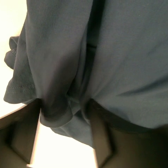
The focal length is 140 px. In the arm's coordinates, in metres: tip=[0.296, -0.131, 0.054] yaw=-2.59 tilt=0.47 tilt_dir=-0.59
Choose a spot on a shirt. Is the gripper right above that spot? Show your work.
Shirt: pixel (57, 112)
Where the gripper would land: (63, 100)
Error right in the image ~ -0.004 m
Error up in the image ~ -0.008 m
Image right, in the arm's axes = (cos(yaw), sin(yaw)) = (cos(-2.59), sin(-2.59)) = (-0.852, -0.524)
Image up, in the arm's axes = (-sin(yaw), cos(yaw)) = (0.524, -0.852)
Move = error right * image right + error up * image up = -0.004 * (-0.852, -0.524) + (-0.008) * (0.524, -0.852) = (-0.001, 0.009) m
Target = tip + move = (0.296, -0.131) + (-0.001, 0.009) = (0.295, -0.122) m
Length of the move = sqrt((-0.001)**2 + 0.009**2) = 0.009 m
Lined up (within 0.02 m)? 0.009 < 0.02, so yes
